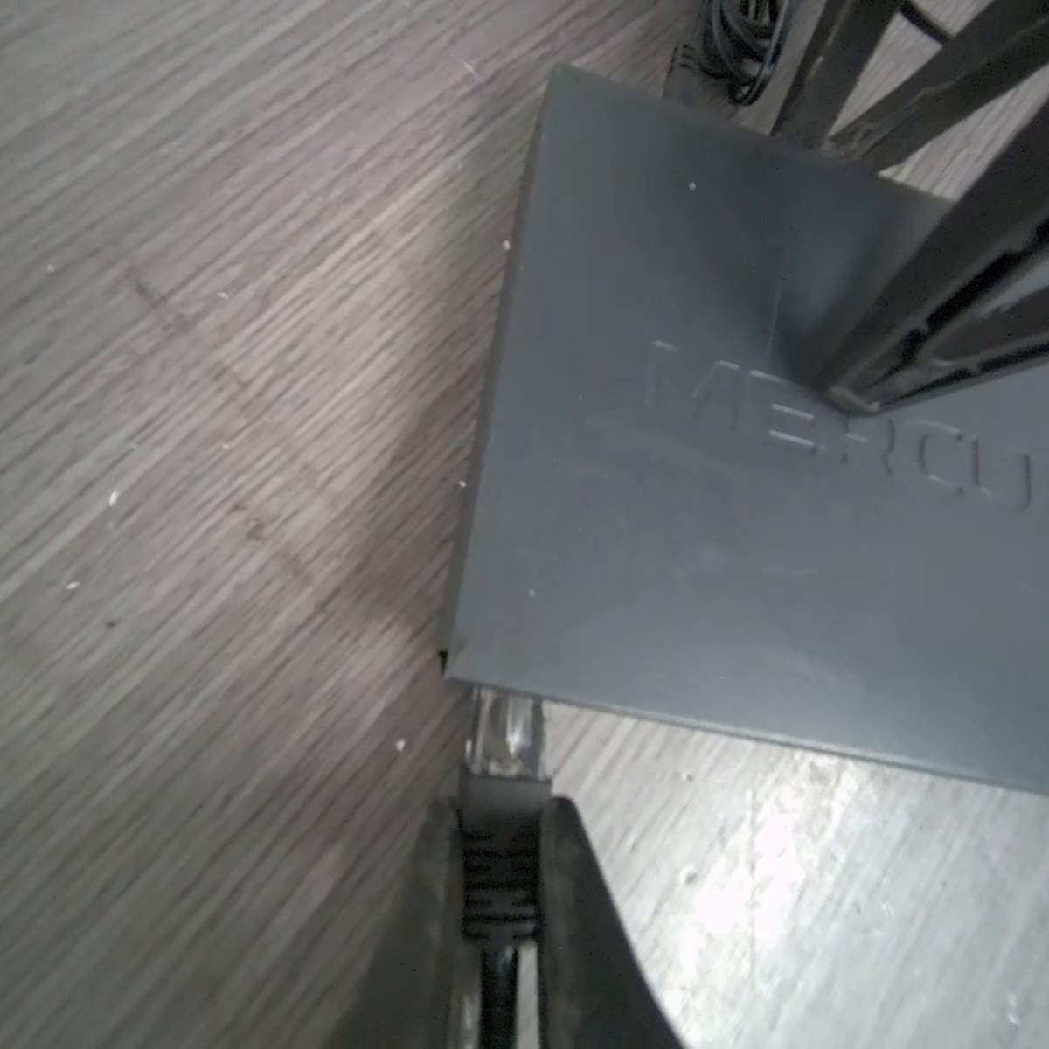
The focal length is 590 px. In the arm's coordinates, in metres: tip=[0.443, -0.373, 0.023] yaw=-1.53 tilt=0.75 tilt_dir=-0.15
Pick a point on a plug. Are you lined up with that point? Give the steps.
Plug: at (500, 853)
Spot straight below the gripper: (489, 839)
Error right in the image ~ 0.000 m
Error up in the image ~ 0.000 m
Image right, in the arm's axes = (cos(yaw), sin(yaw)) = (cos(-1.53), sin(-1.53)) = (0.041, -0.999)
Image up, in the arm's axes = (-sin(yaw), cos(yaw)) = (0.999, 0.041)
Move = error right * image right + error up * image up = 0.000 * (0.041, -0.999) + 0.000 * (0.999, 0.041) = (0.000, 0.000) m
Goal = tip + move = (0.443, -0.373) + (0.000, 0.000) = (0.443, -0.373) m
Length of the move = sqrt(0.000**2 + 0.000**2) = 0.000 m
Lined up (within 0.02 m)? 0.000 < 0.02, so yes
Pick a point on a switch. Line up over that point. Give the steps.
Switch: at (863, 591)
Spot straight below the gripper: (489, 839)
Error right in the image ~ 0.062 m
Error up in the image ~ 0.035 m
Image right, in the arm's axes = (cos(yaw), sin(yaw)) = (cos(-1.53), sin(-1.53)) = (0.041, -0.999)
Image up, in the arm's axes = (-sin(yaw), cos(yaw)) = (0.999, 0.041)
Move = error right * image right + error up * image up = 0.062 * (0.041, -0.999) + 0.035 * (0.999, 0.041) = (0.038, -0.061) m
Goal = tip + move = (0.443, -0.373) + (0.038, -0.061) = (0.481, -0.434) m
Length of the move = sqrt(0.038**2 + (-0.061)**2) = 0.072 m
Lined up before moving (within 0.02 m)? 0.072 >= 0.02, so no
